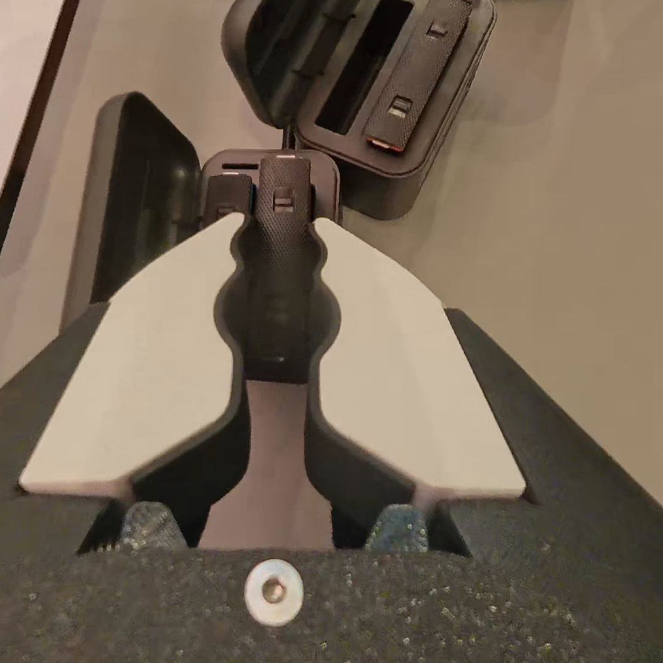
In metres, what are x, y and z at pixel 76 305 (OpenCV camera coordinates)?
(-0.062, -0.007, 0.111)

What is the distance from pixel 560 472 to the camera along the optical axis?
0.238 ft

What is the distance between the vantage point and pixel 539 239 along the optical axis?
0.197 metres

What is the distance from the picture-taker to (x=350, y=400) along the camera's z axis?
78 millimetres

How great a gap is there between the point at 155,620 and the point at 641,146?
22.9 cm

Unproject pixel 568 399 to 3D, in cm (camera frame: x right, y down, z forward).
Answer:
(8.4, 2.2, 19.2)

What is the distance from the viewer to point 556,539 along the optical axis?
6.5cm

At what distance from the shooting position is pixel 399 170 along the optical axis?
15.2cm

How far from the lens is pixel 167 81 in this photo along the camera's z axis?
0.692 ft

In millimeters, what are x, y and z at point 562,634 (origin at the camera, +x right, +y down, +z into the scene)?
(22, 28, 54)

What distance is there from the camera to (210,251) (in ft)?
0.348

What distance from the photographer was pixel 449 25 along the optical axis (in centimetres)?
14.9

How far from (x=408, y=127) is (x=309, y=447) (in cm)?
10.9

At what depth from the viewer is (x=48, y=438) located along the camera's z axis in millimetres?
67
